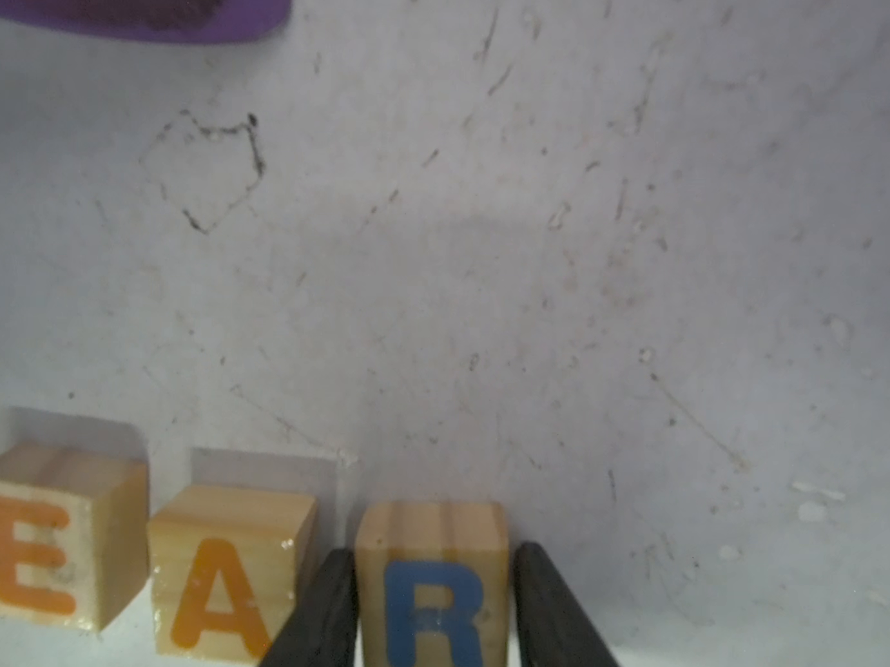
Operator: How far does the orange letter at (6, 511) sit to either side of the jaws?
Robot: Best guess: 8.8 cm to the left.
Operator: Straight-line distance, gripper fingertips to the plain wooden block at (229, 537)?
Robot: That's about 4.3 cm.
